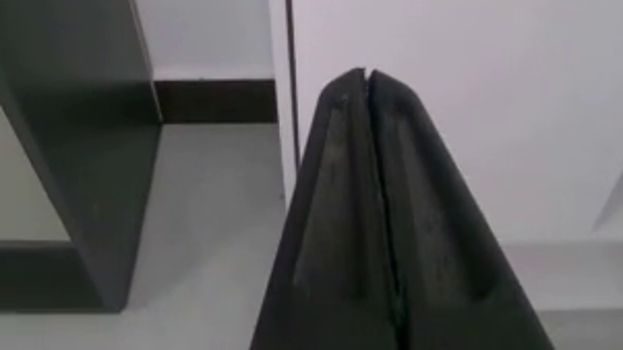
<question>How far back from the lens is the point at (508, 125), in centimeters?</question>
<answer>51.3 cm</answer>
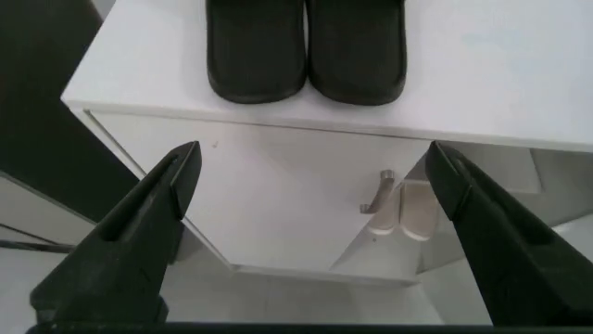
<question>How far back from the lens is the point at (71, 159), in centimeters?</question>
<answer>49.3 cm</answer>
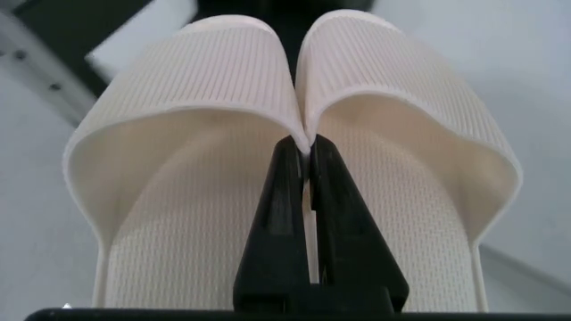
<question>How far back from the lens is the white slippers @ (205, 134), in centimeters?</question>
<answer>18.6 cm</answer>
